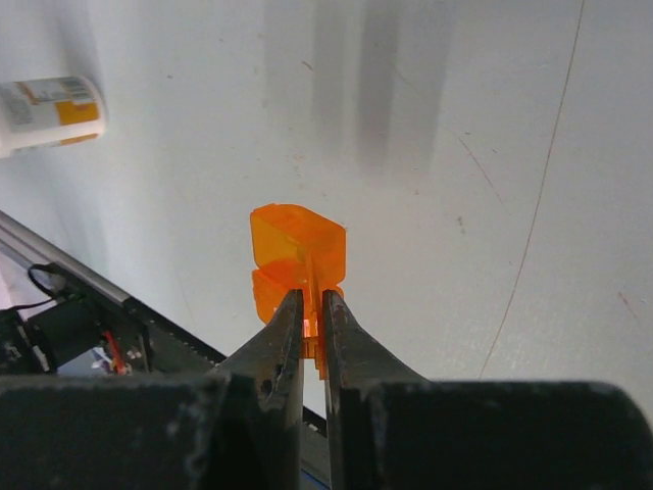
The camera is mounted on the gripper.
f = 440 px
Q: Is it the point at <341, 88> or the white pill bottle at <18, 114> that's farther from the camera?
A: the white pill bottle at <18, 114>
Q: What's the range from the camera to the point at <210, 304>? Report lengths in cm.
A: 35.9 centimeters
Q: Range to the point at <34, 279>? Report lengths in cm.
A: 56.4 centimeters
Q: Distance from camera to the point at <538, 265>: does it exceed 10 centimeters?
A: yes
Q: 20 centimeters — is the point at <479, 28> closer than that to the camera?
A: yes
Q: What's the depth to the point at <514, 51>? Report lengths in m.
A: 0.167 meters
